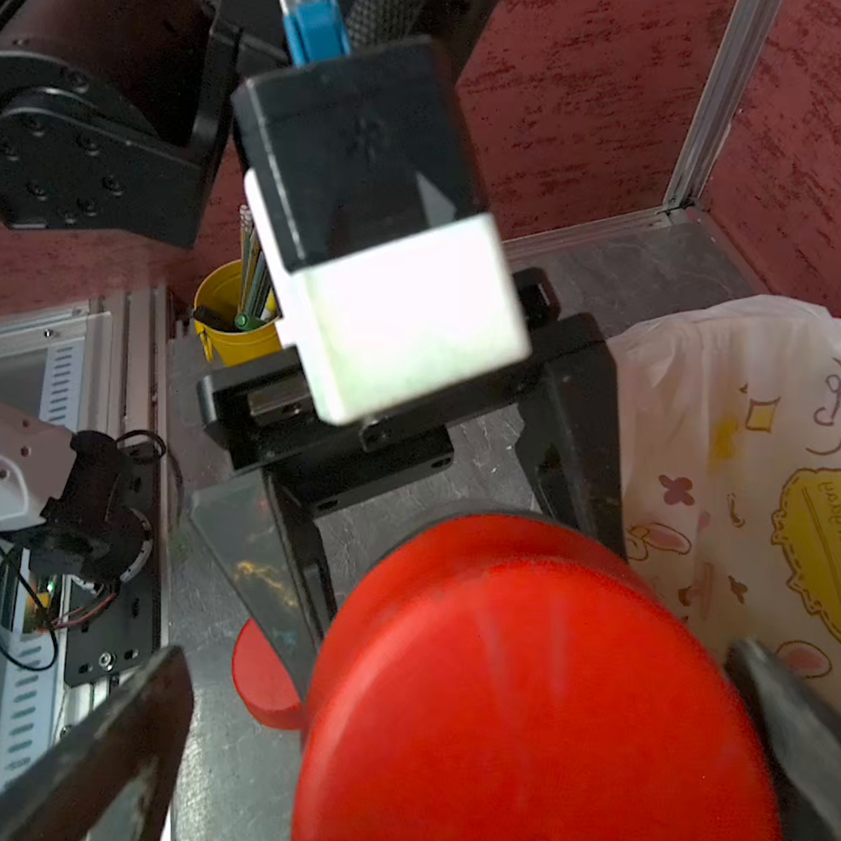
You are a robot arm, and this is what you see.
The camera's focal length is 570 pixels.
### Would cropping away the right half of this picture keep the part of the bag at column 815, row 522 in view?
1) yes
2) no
2

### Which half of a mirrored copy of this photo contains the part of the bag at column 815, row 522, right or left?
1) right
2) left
2

